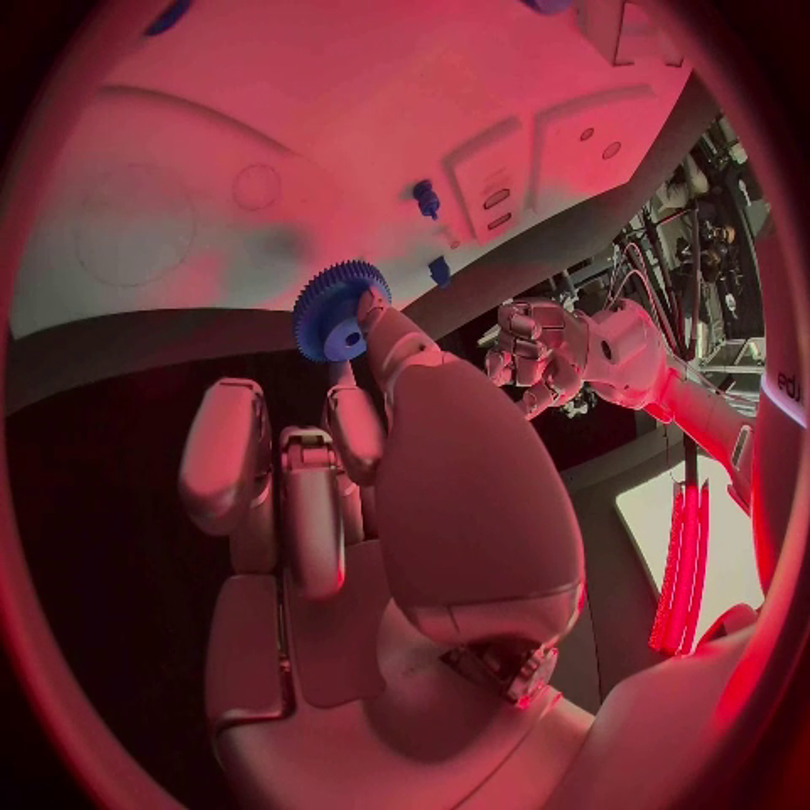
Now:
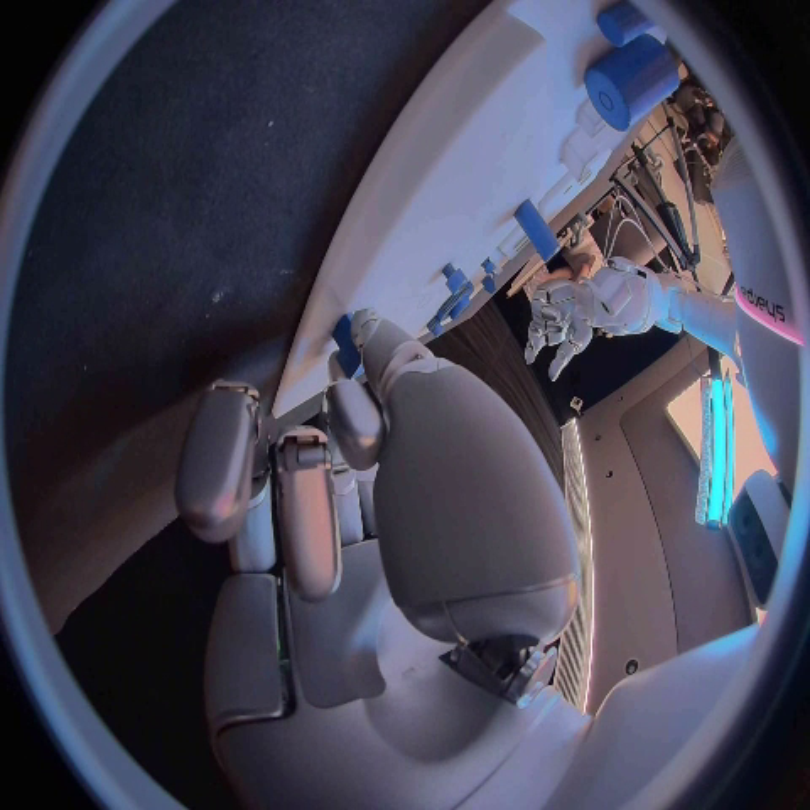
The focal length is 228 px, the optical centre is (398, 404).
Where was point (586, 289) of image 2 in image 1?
[580, 323]
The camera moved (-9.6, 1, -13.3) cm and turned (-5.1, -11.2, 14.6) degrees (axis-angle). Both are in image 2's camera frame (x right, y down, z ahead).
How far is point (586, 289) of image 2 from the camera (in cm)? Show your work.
Same point in image 1: (580, 323)
Lens distortion: too large to triangulate
Depth ≈ 28.3 cm
